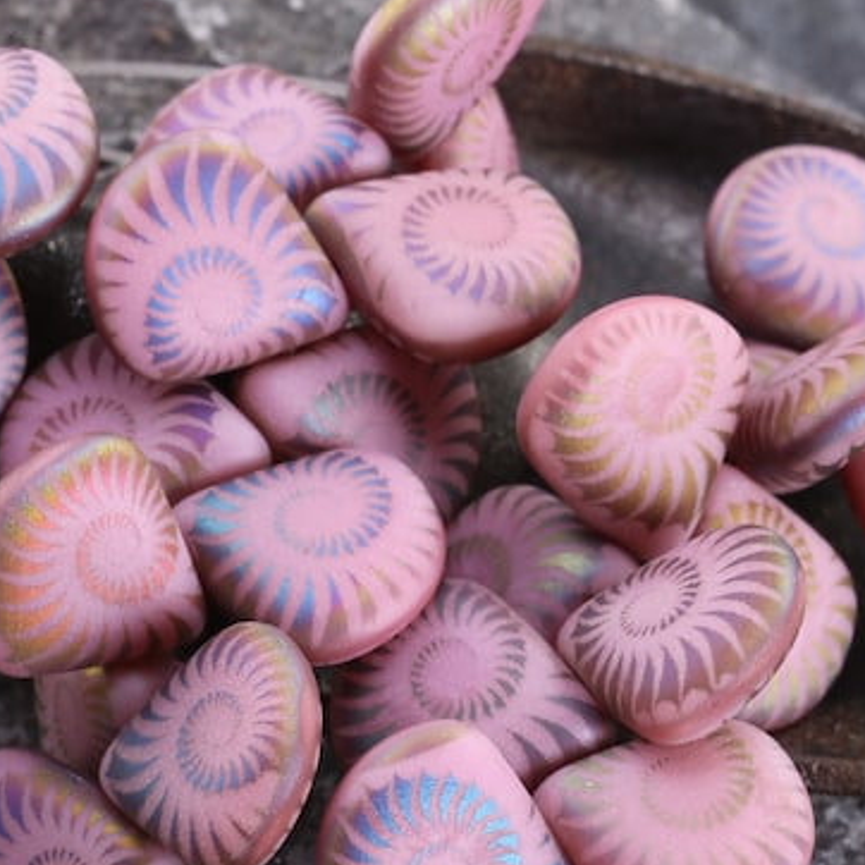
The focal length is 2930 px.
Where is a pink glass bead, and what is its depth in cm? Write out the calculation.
Location: (469, 684)
Opposite edges: (340, 667), (612, 722)
Apparent size = √((612 - 340)² + (722 - 667)²) = 278 px
True size ≈ 1.8 cm
Depth = focal length × true size / apparent size = 2930 × 1.8 / 278 = 19.0 cm
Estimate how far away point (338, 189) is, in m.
0.201
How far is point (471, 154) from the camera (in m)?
0.210
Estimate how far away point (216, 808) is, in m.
0.181
